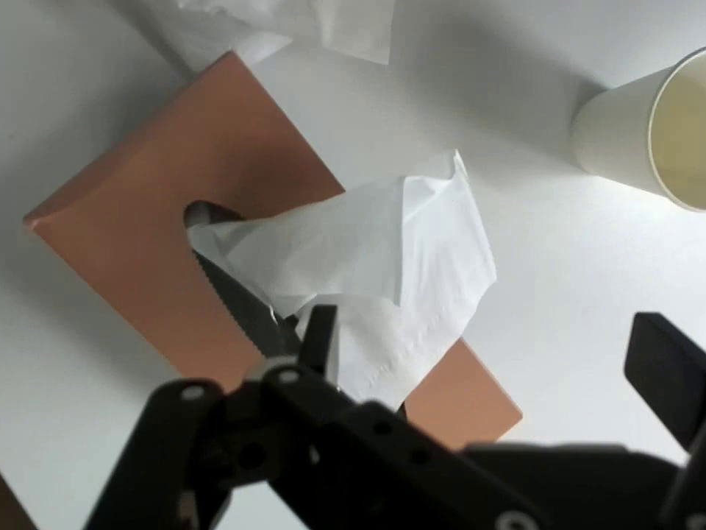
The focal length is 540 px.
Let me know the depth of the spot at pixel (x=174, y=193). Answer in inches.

~9.5 in

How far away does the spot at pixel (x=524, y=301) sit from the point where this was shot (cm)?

~40.6 cm

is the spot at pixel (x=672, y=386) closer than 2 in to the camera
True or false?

false

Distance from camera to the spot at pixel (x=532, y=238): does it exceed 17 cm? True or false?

true

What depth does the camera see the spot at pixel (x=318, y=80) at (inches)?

~13.9 in

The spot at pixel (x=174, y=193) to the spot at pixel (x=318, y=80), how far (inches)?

~6.0 in

